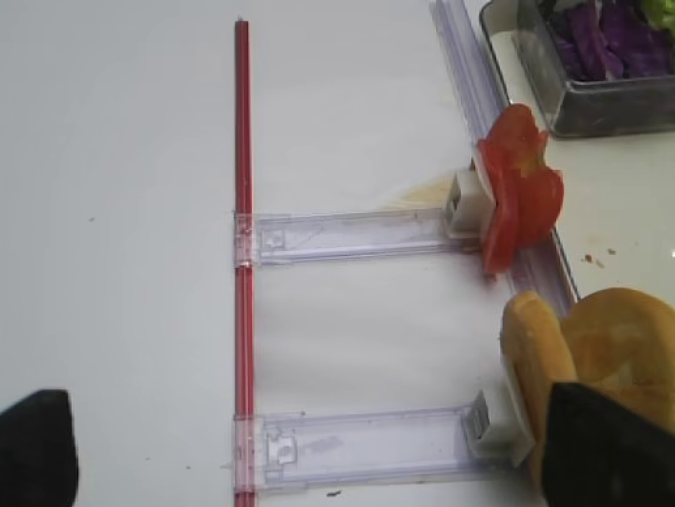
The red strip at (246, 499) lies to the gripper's left.
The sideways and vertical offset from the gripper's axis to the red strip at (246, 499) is 30 mm to the left and 147 mm down.
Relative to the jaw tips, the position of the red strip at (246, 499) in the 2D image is lower.
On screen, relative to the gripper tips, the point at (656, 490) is lower.
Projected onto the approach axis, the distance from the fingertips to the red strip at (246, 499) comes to 157 mm.
